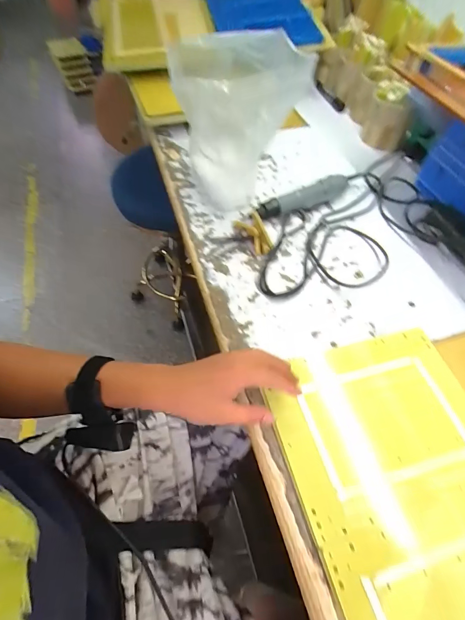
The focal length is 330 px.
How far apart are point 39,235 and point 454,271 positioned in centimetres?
163.6

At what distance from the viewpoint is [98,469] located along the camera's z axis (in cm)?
42.7

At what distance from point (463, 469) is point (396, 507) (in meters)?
0.091

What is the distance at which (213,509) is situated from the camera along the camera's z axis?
1.820ft

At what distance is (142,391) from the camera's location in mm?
343

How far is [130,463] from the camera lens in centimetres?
44.9

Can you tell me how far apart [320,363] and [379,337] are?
96 mm

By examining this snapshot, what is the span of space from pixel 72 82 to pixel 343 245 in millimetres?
2367

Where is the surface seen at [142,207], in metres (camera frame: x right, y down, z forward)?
(-0.274, -0.314, 1.017)

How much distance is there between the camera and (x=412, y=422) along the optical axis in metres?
0.398

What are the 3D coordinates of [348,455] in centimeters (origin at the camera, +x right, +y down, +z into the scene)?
(12.9, 16.3, 37.3)

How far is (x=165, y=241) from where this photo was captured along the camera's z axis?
1.365 meters

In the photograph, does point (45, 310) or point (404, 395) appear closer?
point (404, 395)

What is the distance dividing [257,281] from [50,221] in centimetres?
151.8

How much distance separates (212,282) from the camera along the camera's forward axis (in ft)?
1.657

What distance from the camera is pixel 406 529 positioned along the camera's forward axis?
33.7 cm

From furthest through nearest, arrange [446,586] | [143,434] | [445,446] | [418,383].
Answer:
[143,434] → [418,383] → [445,446] → [446,586]

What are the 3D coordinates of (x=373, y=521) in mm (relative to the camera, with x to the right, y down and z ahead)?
(143, 216, 339)

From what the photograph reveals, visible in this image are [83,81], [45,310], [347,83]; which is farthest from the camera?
[83,81]

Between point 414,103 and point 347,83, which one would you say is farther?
point 347,83

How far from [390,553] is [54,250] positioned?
161.0 cm

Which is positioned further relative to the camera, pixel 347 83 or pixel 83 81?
pixel 83 81

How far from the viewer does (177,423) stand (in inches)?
19.55
